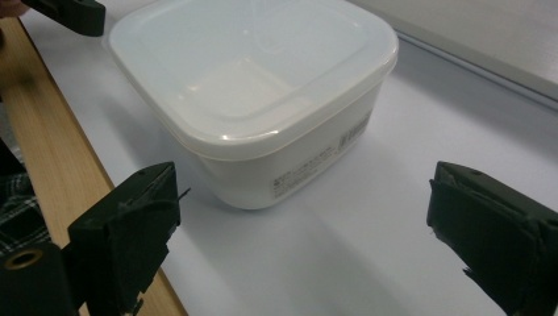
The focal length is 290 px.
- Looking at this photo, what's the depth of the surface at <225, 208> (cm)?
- Around 15.8 centimeters
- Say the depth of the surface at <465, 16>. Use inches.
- Around 9.0 inches
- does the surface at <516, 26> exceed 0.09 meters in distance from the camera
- Yes
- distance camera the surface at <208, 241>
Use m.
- Around 0.148 meters
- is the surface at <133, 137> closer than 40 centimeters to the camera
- Yes
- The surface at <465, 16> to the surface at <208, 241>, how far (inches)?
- Around 10.1 inches
